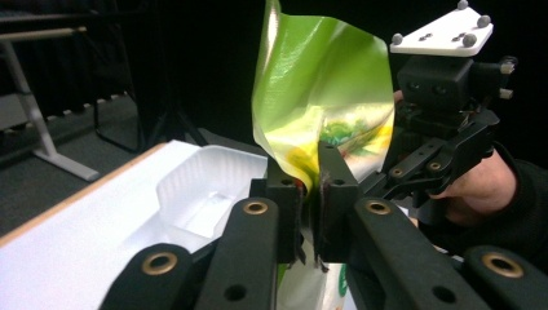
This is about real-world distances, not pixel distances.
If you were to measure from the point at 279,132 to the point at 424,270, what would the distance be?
62mm

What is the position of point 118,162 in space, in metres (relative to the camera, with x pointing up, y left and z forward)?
(-0.040, 0.927, 1.659)

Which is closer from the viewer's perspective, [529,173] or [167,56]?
[529,173]

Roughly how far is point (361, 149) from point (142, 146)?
178.6 cm

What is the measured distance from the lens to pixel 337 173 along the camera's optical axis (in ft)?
0.269

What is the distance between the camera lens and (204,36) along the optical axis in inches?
56.68

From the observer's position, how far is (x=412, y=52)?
186 millimetres

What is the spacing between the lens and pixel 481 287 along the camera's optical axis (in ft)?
0.167

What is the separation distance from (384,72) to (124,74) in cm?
179.6

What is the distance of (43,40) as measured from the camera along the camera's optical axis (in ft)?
6.153

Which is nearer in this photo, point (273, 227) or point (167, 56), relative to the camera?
point (273, 227)

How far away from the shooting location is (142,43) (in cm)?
136.0

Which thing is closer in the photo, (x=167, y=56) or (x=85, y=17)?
(x=85, y=17)

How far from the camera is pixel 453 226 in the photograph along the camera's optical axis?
0.248m

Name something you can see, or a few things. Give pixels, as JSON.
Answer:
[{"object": "clear tray", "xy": [207, 187]}]

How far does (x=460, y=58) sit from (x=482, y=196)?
10.6 centimetres

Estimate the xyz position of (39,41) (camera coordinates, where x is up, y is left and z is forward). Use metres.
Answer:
(0.757, 1.567, 1.858)

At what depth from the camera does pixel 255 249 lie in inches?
2.24
